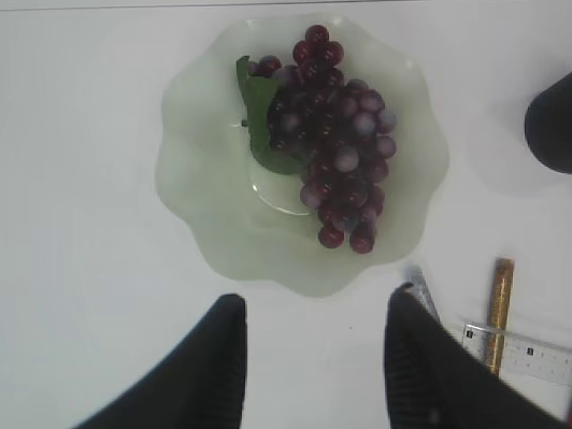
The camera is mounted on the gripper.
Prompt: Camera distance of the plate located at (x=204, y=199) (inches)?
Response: 16.2 inches

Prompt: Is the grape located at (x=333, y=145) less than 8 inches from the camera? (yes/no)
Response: No

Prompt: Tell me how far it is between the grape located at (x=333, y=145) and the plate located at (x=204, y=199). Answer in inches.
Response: 4.3 inches

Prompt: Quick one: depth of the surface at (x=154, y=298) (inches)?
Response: 17.1 inches

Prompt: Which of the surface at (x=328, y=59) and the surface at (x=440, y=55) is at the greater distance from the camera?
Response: The surface at (x=440, y=55)

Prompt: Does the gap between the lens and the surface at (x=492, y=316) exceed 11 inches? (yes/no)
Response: Yes

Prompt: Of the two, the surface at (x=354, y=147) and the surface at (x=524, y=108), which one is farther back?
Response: The surface at (x=524, y=108)

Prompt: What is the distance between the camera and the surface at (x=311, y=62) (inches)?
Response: 15.3 inches

